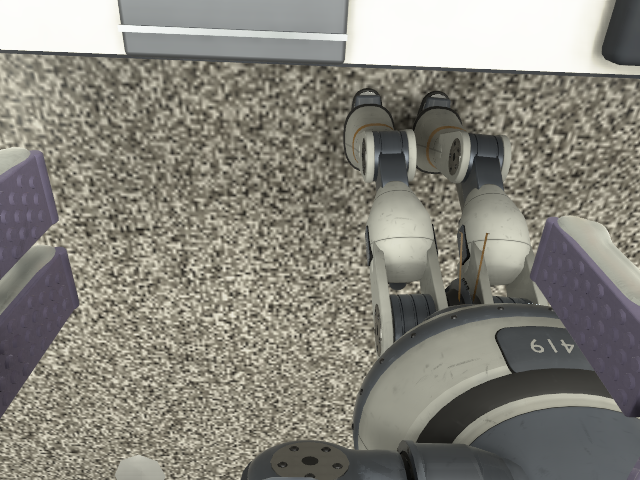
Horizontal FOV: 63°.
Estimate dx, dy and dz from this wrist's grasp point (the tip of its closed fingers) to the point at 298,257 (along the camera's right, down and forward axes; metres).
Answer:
(-0.058, 0.051, 1.380)

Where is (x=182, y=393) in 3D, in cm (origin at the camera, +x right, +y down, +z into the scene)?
(-47.4, 52.9, 179.0)

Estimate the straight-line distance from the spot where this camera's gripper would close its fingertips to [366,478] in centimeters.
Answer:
29.1

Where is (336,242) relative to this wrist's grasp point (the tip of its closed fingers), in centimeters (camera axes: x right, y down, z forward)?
(5.1, 0.7, 135.5)

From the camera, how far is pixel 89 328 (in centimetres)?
163.9

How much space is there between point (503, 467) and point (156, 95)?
1.160m

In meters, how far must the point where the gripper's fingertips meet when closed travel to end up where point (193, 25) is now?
0.264

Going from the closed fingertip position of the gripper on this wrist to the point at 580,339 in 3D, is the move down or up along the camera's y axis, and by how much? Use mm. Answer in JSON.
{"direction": "down", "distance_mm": 22}

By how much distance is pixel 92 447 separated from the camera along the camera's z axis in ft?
6.325

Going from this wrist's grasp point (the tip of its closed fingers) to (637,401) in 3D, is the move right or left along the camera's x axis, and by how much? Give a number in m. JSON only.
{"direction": "right", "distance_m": 0.062}

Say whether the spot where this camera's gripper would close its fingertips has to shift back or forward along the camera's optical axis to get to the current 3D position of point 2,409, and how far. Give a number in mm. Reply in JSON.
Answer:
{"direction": "back", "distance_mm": 25}

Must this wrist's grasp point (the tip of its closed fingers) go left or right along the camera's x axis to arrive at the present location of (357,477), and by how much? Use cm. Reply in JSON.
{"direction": "right", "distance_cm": 3.1}

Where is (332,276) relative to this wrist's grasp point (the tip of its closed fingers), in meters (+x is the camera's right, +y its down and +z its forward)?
(0.041, 0.109, 1.415)

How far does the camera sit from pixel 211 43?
347 millimetres

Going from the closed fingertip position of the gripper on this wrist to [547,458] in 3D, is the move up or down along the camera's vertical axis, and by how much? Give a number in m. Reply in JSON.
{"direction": "down", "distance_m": 0.160}

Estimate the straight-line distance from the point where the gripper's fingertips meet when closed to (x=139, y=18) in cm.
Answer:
27.6

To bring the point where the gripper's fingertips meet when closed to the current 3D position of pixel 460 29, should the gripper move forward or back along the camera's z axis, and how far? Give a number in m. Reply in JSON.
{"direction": "forward", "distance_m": 0.221}

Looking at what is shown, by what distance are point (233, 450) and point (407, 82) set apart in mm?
1459

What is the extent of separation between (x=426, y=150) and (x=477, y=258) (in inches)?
16.47

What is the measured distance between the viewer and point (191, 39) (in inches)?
13.61
